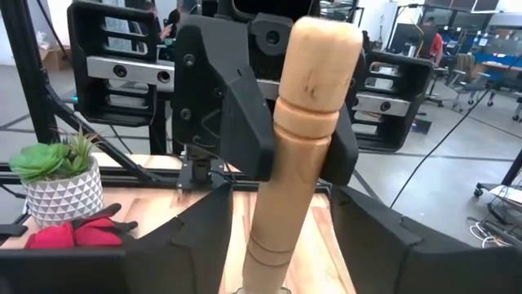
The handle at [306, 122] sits 1.8 in from the gripper's fingertips.
